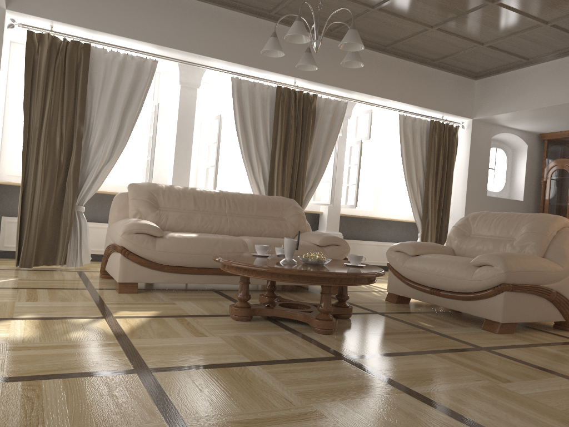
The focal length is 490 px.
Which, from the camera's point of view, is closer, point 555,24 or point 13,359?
point 13,359

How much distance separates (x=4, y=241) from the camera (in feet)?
16.7

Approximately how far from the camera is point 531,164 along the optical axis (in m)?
7.61

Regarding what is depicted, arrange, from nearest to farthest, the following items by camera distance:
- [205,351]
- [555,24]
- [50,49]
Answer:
1. [205,351]
2. [50,49]
3. [555,24]

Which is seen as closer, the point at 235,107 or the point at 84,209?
the point at 84,209

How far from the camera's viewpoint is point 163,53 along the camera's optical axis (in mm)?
5209

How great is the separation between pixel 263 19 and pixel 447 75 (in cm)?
280

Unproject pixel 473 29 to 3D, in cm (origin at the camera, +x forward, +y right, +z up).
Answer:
(539, 207, 201)

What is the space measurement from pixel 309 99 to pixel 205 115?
4.41 feet

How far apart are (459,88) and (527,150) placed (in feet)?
5.44

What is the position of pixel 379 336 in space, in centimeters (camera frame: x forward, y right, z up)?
(305, 59, -76)

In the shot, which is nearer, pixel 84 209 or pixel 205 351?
pixel 205 351

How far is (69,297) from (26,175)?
177 cm

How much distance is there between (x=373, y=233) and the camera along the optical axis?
7.39 meters

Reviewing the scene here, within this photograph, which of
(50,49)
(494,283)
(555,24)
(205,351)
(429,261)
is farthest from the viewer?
(555,24)

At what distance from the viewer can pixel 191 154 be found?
5.71 m

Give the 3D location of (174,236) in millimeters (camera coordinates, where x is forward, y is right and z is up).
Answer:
(3953, -885, -181)

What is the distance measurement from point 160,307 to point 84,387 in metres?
1.54

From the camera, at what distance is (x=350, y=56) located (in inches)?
136

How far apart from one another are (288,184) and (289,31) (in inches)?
114

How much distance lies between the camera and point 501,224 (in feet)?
13.8

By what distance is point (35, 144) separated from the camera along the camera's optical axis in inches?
181

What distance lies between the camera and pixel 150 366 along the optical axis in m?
2.10
